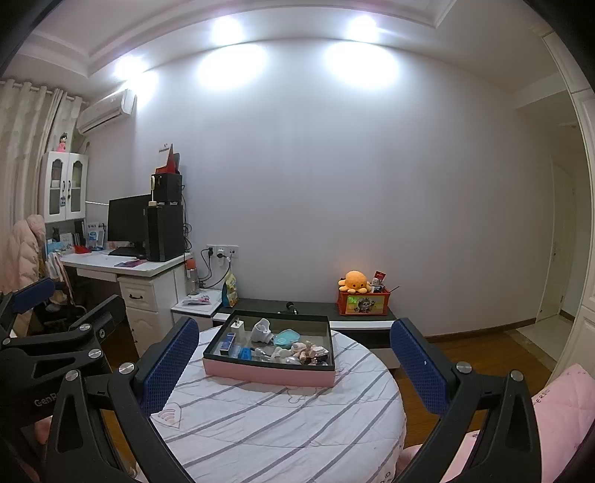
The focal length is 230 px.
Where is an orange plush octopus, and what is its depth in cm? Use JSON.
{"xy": [356, 282], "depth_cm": 140.5}
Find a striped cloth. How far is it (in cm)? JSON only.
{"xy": [228, 430], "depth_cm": 29.4}
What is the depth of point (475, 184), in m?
1.381
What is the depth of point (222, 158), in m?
1.509
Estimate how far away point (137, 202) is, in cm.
145.5
